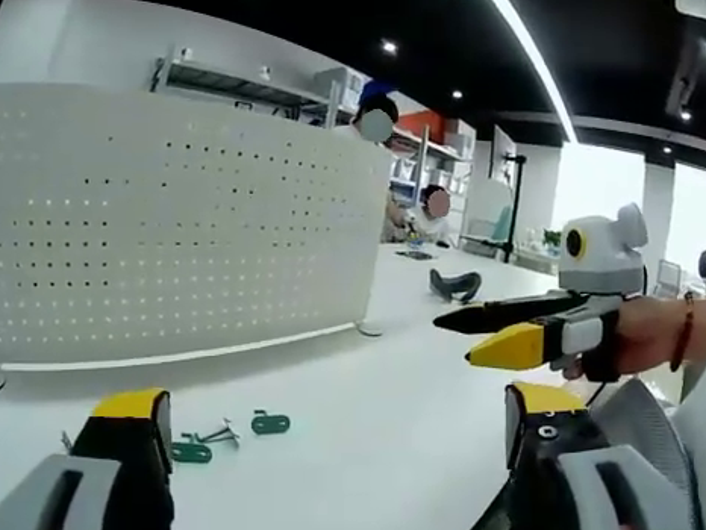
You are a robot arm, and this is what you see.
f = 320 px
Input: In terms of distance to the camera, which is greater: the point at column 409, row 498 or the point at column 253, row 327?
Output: Looking at the point at column 409, row 498 and the point at column 253, row 327, the one further back is the point at column 253, row 327.
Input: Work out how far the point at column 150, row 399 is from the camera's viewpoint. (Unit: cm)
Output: The point at column 150, row 399 appears at a camera distance of 8.5 cm.
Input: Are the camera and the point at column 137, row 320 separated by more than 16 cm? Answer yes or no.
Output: yes
